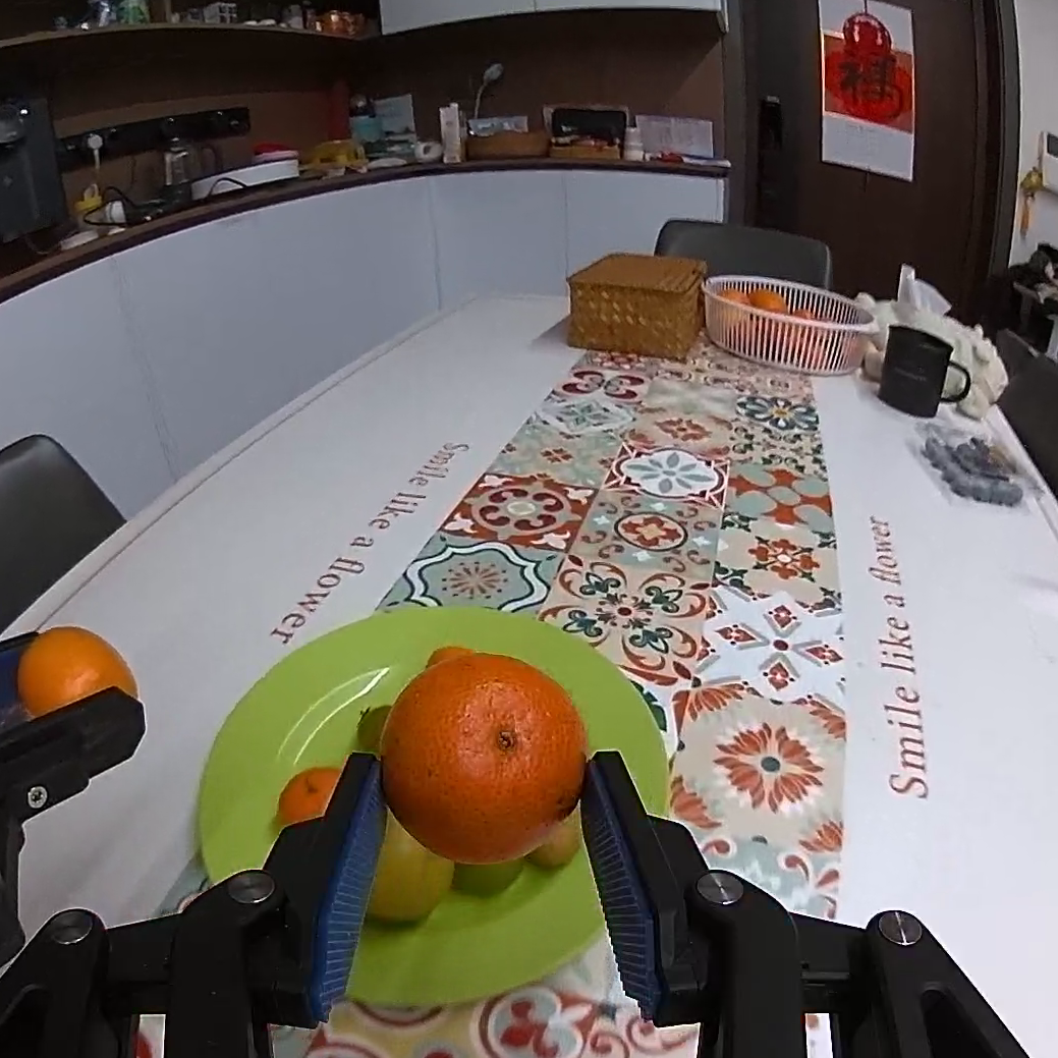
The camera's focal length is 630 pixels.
(1) which direction does the green plate at (296,719) have to move sideways to be centered in the pic?
Solution: right
(2) From the camera's view, to reach the orange at (483,737), which way must the green plate at (296,719) travel horizontally?
Solution: right
(3) Would the orange at (483,737) be too wide to fit between fingers spread 7 cm apart?
Solution: No.
